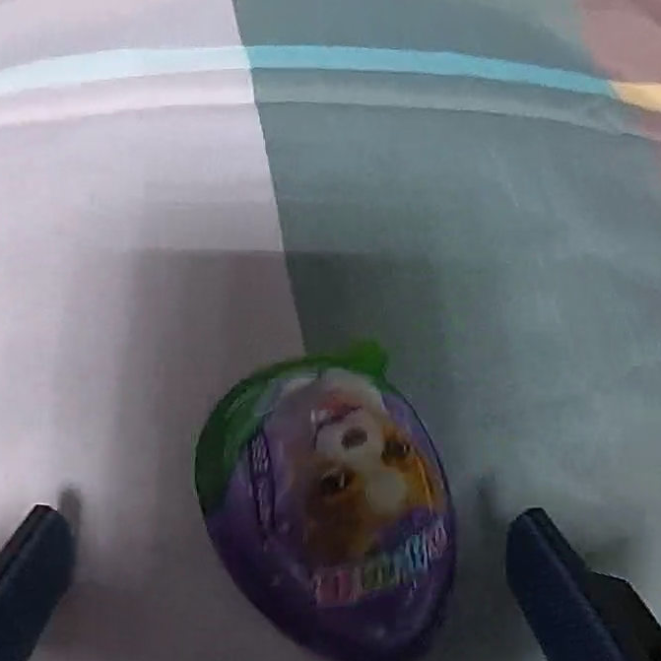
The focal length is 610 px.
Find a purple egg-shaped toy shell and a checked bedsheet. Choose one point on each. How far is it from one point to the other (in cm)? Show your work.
Purple egg-shaped toy shell: at (330, 515), depth ≈ 10.5 cm
Checked bedsheet: at (66, 208), depth ≈ 14.9 cm
Offset in the image plane ≈ 9.4 cm
Depth offset = 14.9 - 10.5 = 4.4 cm
Total distance = √(offset in the image plane² + depth offset²) = √(9.4² + 4.4²) = 10.4 cm
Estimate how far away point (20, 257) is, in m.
0.141
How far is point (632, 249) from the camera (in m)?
0.175
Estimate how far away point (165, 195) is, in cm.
15.4
